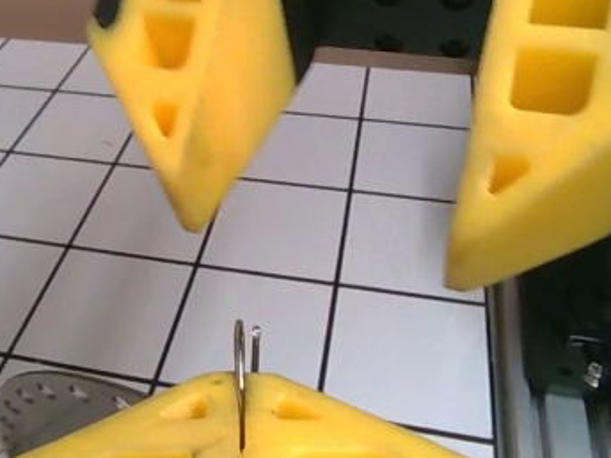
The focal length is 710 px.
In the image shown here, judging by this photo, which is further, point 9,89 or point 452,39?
point 9,89

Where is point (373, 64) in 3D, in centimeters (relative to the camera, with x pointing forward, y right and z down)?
(70.9, 6.8, -16.7)

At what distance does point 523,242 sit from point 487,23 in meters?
0.07

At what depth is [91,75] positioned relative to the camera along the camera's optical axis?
2.258 feet

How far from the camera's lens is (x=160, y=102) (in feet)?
0.37

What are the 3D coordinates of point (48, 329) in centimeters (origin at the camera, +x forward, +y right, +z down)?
(46.2, -17.1, 6.7)

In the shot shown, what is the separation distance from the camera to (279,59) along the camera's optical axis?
152 mm

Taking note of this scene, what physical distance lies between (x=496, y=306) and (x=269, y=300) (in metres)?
0.15

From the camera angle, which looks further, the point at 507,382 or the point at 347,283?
the point at 347,283

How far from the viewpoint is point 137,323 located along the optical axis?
1.532 feet

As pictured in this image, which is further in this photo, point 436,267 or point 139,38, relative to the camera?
point 436,267

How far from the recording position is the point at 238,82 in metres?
0.13

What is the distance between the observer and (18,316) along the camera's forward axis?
46.8 centimetres

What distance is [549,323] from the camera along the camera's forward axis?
1.531 ft

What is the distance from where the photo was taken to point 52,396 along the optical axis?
42.0cm

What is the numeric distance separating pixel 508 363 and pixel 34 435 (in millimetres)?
286

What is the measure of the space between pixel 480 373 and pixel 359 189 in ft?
0.59
